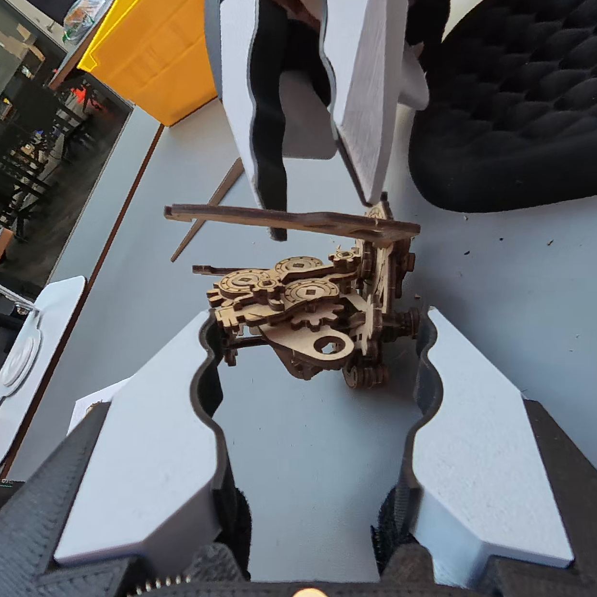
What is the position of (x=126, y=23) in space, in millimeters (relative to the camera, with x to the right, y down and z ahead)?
(-155, -249, 404)

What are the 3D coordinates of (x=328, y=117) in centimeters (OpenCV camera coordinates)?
(1.6, -8.7, 20.2)

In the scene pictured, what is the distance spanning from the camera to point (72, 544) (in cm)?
6.0

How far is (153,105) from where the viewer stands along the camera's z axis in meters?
0.50

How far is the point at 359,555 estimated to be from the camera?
0.13 meters

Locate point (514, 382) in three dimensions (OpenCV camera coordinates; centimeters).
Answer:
(7.6, 3.0, 12.8)

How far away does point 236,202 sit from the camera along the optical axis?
32.3 cm

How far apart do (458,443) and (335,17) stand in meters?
0.13

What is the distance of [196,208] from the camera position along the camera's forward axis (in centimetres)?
12.8

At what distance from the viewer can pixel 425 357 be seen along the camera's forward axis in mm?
101

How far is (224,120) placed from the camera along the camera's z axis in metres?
0.42

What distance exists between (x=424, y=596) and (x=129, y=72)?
0.53 meters

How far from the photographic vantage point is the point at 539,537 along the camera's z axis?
5.6 cm

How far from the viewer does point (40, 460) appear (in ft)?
1.13
